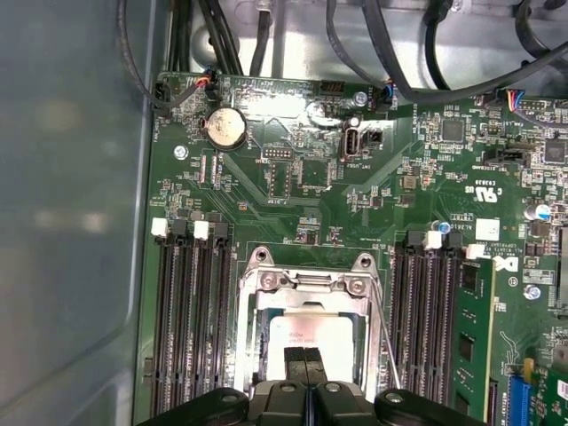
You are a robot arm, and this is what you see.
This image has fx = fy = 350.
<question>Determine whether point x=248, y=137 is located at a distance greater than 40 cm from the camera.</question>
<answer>No.</answer>
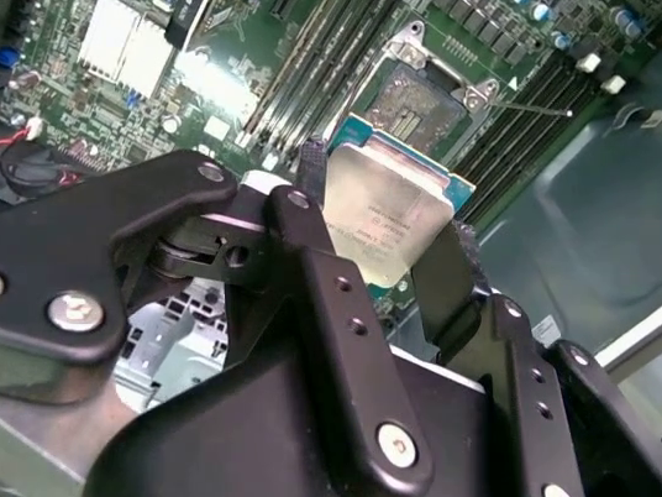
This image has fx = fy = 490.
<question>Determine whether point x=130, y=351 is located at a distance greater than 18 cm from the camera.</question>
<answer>Yes.</answer>
